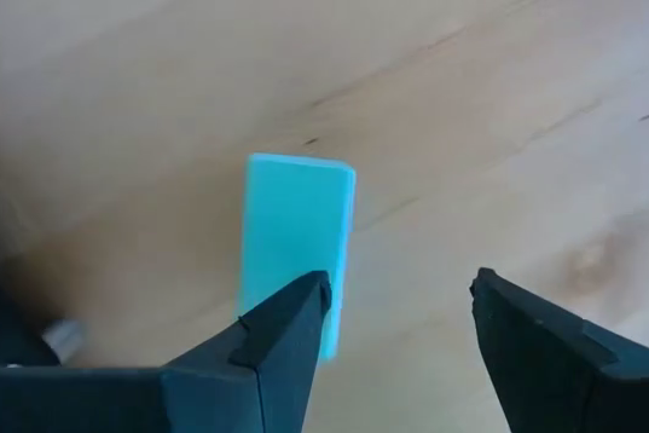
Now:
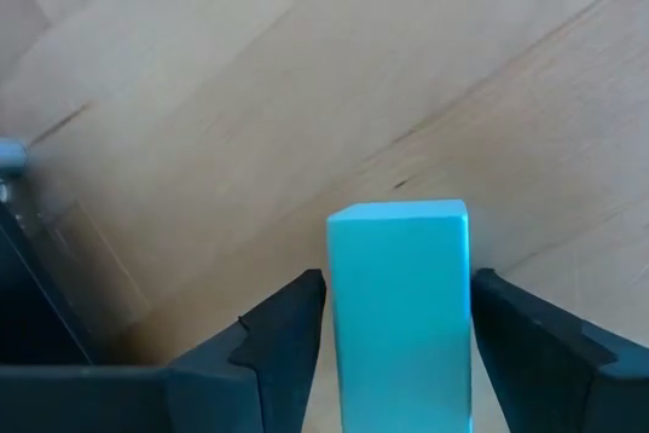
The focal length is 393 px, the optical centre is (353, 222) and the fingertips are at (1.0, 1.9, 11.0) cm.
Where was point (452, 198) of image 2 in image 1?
[348, 159]
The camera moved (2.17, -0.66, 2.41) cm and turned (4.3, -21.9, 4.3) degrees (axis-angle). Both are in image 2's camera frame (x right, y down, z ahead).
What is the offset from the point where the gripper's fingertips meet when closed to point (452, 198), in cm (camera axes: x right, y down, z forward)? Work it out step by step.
Same point in image 1: (348, 159)
Lens distortion: small
With the camera's turn undone = (348, 159) rotated by (-4.3, 21.9, -4.3) degrees = (500, 181)
Disparity in x = 500 - 452 = 48 px
Pixels from centre = 500 - 353 = 147 px
Depth = (focal length · move right - pixels from centre · move ahead) / disparity = (393 · 2.17 - 147 · 2.41) / 48 = (852.81 - 354.27) / 48 = 498.54 / 48 = 10.4 cm
Right of the camera = (x - centre x) · depth / focal length = (452 - 353) · 10.4 / 393 = 2.6 cm
Down from the camera = (y - centre y) · depth / focal length = (198 - 222) · 10.4 / 393 = -0.6 cm
Offset = (right, down, depth) - fingertips = (2.6, -0.6, 10.4) - (1.0, 1.9, 11.0) = (1.6, -2.5, -0.6) cm
Is that point where the fingertips would close? no
